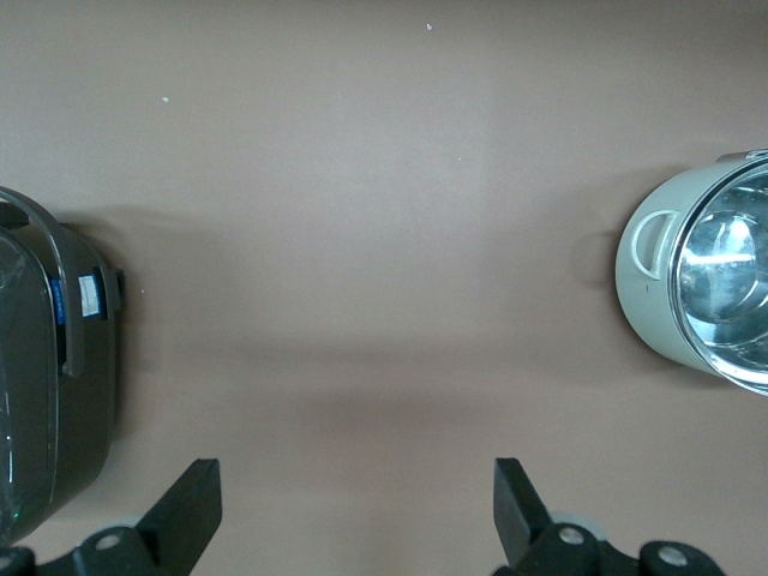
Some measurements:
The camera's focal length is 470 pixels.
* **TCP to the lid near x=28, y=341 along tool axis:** 0.281 metres
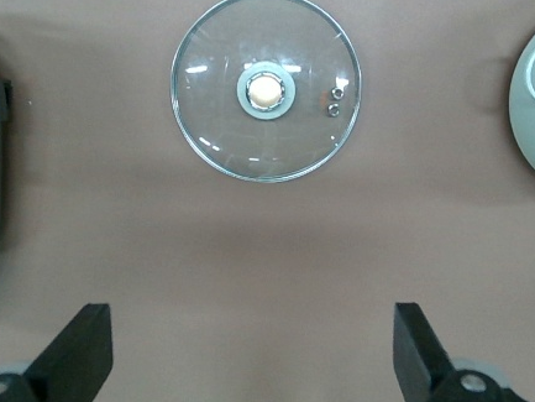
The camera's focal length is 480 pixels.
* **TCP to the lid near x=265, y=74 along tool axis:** 0.400 metres
